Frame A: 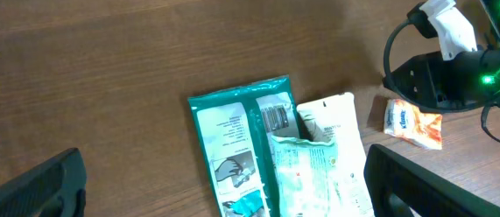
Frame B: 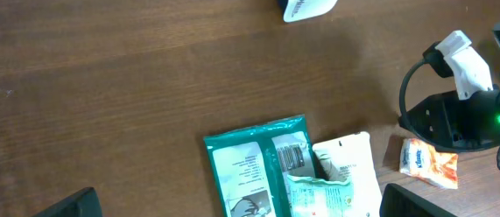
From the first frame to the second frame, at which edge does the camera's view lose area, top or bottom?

bottom

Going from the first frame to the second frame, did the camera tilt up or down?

up

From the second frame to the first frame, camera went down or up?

down

